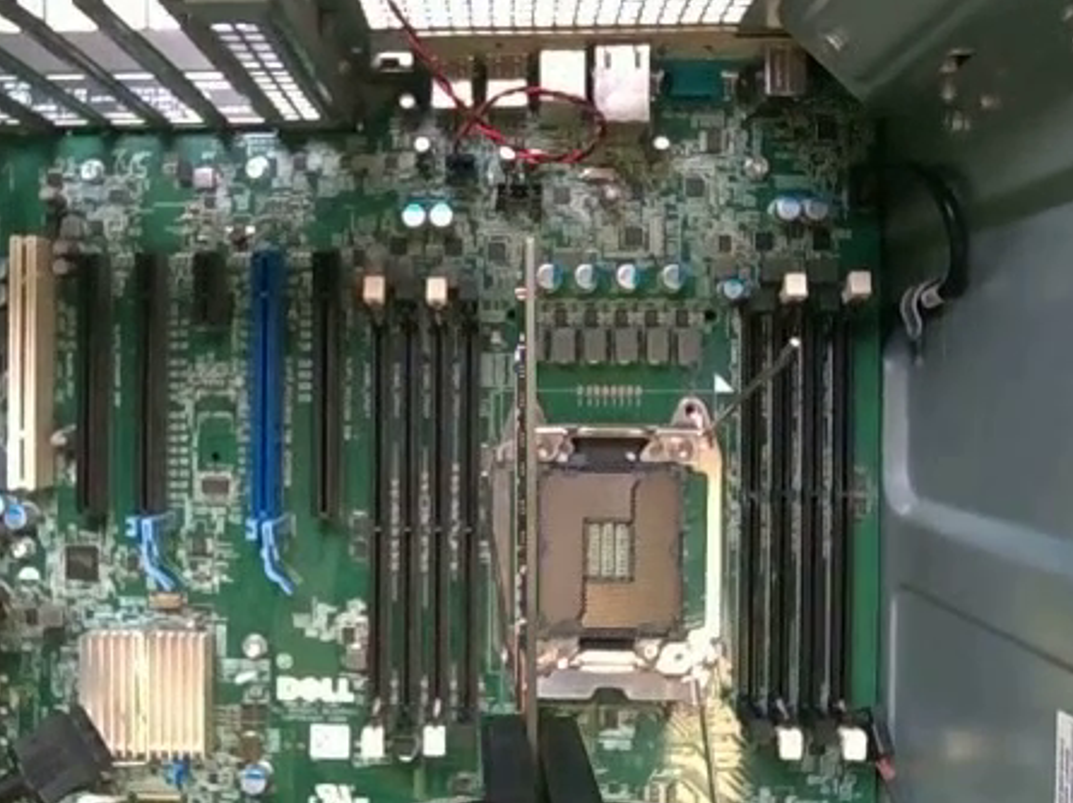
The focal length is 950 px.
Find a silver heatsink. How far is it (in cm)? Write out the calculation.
Position in the image: (147, 681)
Edges: (78, 691), (210, 691)
Apparent size = 210 − 78 = 132 px
True size ≈ 4.5 cm
Distance = focal length × true size / apparent size = 950 × 4.5 / 132 = 32.4 cm
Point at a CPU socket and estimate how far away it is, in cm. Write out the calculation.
Position in the image: (614, 539)
Edges: (624, 426), (624, 696)
Apparent size = 696 − 426 = 270 px
True size ≈ 8.9 cm
Distance = focal length × true size / apparent size = 950 × 8.9 / 270 = 31.3 cm
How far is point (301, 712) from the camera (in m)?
0.33
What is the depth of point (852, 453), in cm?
31.6
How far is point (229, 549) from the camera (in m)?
0.33
